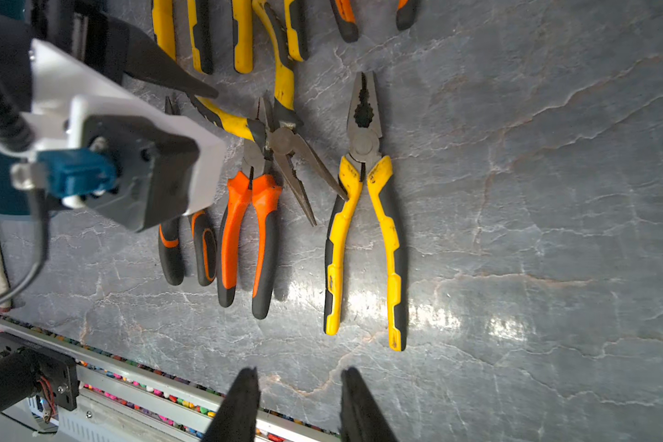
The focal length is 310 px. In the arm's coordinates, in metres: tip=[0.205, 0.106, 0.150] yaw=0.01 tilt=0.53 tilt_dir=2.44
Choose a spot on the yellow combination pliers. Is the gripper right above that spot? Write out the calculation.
Yellow combination pliers: pixel (391, 233)
Where the gripper would land: (376, 263)
Gap right in the image ≈ 0.011 m
Gap up in the image ≈ 0.024 m
Image right, in the arm's axes = (cos(yaw), sin(yaw)) = (cos(0.01), sin(0.01)) = (1.000, 0.010)
Image up, in the arm's axes = (-sin(yaw), cos(yaw)) = (-0.010, 1.000)
Move = gap right · image right + gap up · image up = 0.011 · (1.000, 0.010) + 0.024 · (-0.010, 1.000) = (0.011, 0.024) m
Target = tip + move = (0.205, 0.106) + (0.011, 0.024) = (0.216, 0.130) m
Length of the move = √(0.011² + 0.024²) = 0.026 m
Lined up (within 0.02 m)? 0.026 ≥ 0.02, so no
